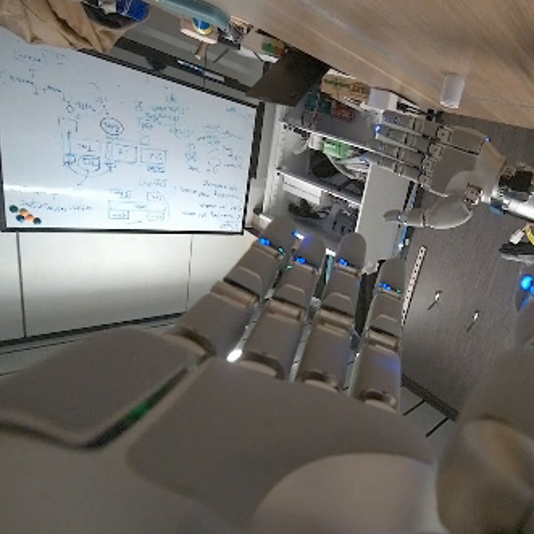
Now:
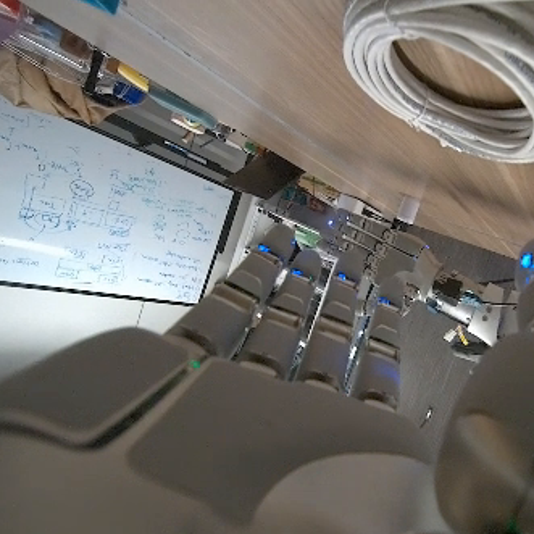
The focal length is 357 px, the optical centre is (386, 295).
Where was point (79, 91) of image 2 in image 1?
[83, 12]
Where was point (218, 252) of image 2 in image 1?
[251, 177]
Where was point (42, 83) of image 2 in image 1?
[46, 10]
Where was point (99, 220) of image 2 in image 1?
[135, 157]
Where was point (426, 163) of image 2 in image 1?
[480, 18]
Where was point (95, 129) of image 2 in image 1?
[109, 59]
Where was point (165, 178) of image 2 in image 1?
[186, 103]
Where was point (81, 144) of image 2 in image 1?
[100, 77]
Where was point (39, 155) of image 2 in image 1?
[65, 96]
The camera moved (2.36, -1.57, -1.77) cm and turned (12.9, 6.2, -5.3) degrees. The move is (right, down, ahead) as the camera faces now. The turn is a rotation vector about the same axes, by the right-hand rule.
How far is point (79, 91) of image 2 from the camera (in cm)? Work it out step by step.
In image 1: (83, 12)
Lens distortion: small, but non-square pixels can throw off triangulation
Estimated depth ~ 135.1 cm
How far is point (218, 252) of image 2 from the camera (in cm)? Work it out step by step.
In image 1: (251, 177)
Lens distortion: small, but non-square pixels can throw off triangulation
Estimated depth ~ 238.8 cm
